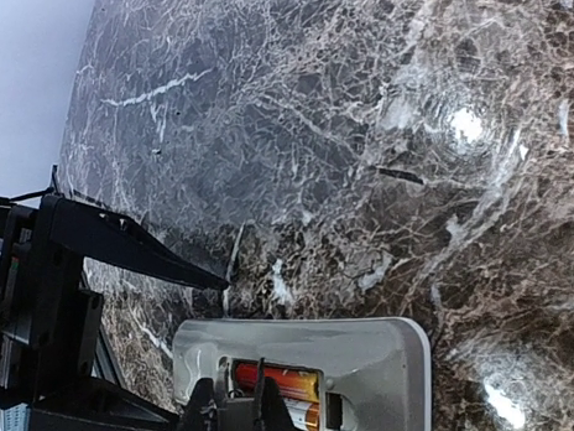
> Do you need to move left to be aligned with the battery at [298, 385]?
No.
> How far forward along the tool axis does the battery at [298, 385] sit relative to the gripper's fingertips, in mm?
15 mm.
